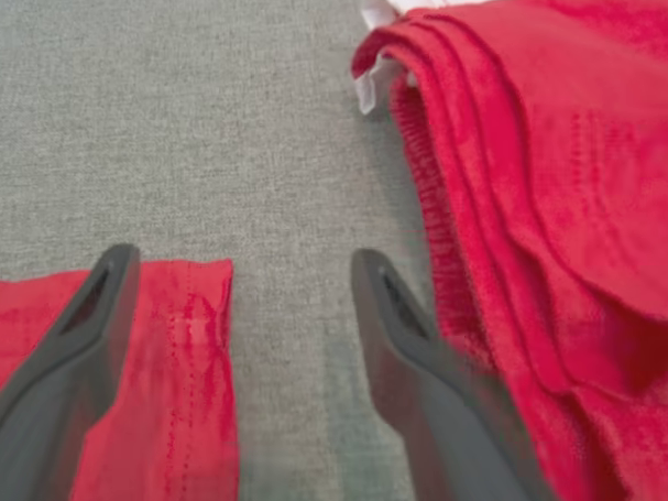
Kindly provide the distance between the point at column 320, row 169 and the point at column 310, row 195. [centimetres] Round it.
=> 1 centimetre.
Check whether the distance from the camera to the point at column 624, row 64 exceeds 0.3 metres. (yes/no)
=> No.
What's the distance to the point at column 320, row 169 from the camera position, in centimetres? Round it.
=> 17 centimetres.
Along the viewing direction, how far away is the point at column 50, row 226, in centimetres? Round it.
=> 15 centimetres.
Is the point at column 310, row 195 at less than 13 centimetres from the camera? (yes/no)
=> No.
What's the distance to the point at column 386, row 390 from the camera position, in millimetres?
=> 87 millimetres.
